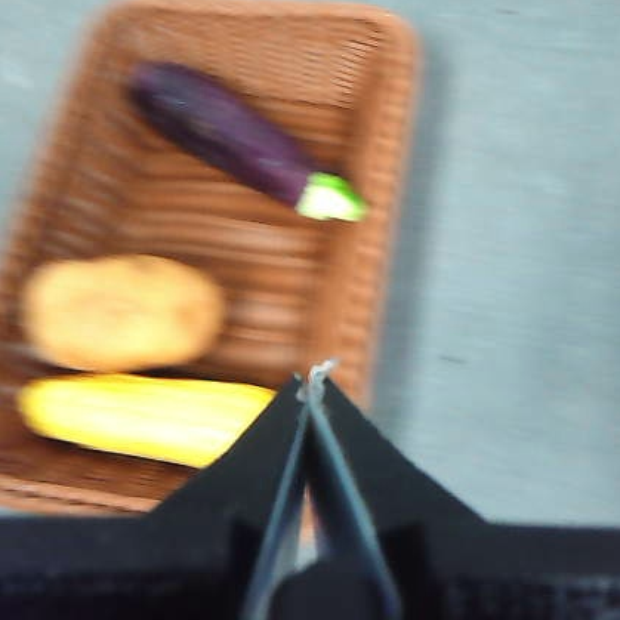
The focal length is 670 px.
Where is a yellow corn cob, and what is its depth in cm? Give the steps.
Location: (145, 418)
Edge pixels: (140, 458), (147, 376)
Span in the image = √((147 - 140)² + (458 - 376)²) = 82 px
True span ≈ 3.8 cm
Depth = focal length · true span / span in the image = 670 · 3.8 / 82 = 31.0 cm
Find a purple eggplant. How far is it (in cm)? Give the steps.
Location: (225, 132)
Edge pixels: (228, 174), (265, 117)
Span in the image = √((265 - 228)² + (174 - 117)²) = 68 px
True span ≈ 3.9 cm
Depth = focal length · true span / span in the image = 670 · 3.9 / 68 = 38.4 cm
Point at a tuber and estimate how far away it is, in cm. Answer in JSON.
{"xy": [122, 311], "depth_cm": 31.4}
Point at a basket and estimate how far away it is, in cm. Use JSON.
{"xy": [86, 193], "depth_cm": 38.0}
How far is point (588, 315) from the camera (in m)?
0.368
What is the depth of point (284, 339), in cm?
36.6
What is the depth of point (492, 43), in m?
0.443
